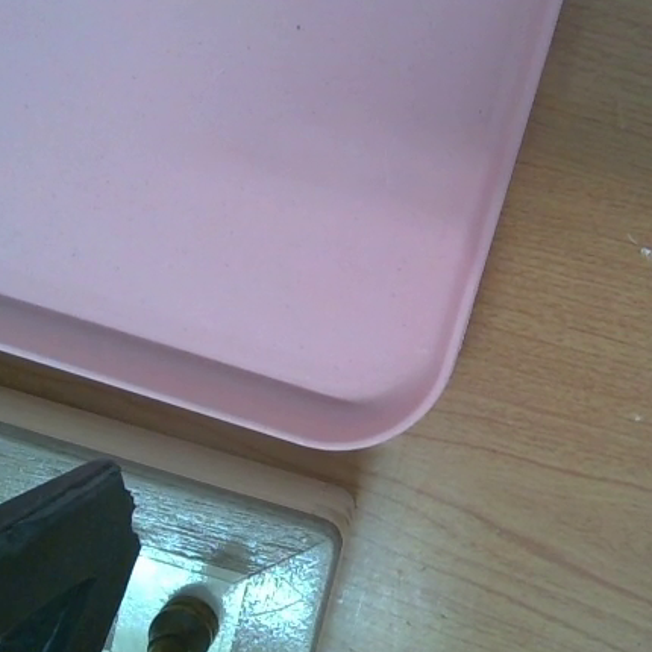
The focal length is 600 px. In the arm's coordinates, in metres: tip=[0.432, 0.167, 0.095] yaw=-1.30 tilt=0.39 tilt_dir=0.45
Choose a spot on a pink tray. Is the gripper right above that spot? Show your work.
Pink tray: pixel (222, 152)
Going straight down, the gripper lands at: (439, 402)
Gap right in the image ≈ -0.065 m
Gap up in the image ≈ 0.070 m
Image right, in the arm's axes = (cos(yaw), sin(yaw)) = (cos(-1.30), sin(-1.30)) = (0.267, -0.964)
Image up, in the arm's axes = (-sin(yaw), cos(yaw)) = (0.964, 0.267)
Move = gap right × image right + gap up × image up = -0.065 × (0.267, -0.964) + 0.070 × (0.964, 0.267) = (0.050, 0.081) m
Target = tip + move = (0.432, 0.167) + (0.050, 0.081) = (0.482, 0.248) m
Length of the move = √(0.050² + 0.081²) = 0.095 m
Lined up (within 0.02 m)? 0.095 ≥ 0.02, so no
